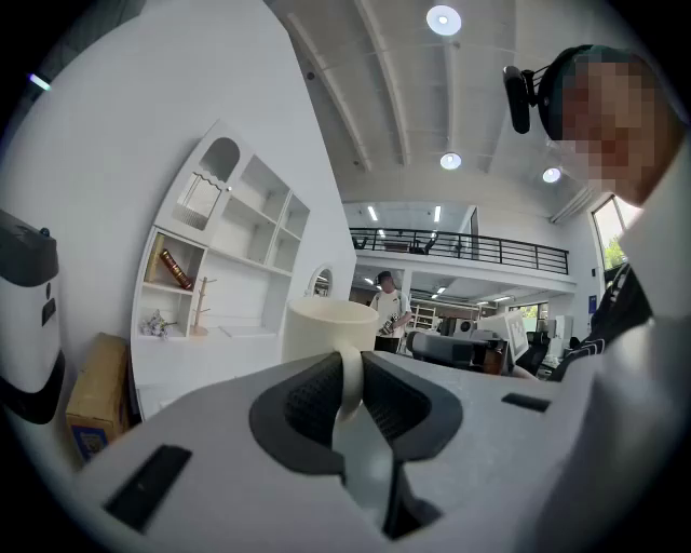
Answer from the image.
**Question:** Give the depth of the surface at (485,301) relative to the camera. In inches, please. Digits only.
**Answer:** 208.4

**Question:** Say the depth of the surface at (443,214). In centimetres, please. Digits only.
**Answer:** 558.6

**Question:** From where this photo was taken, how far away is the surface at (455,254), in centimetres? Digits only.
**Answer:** 437.7

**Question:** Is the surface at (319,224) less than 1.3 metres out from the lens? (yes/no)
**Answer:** no

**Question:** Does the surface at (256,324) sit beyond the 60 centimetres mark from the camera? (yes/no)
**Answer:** yes

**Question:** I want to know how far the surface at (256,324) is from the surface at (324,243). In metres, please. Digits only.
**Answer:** 1.279

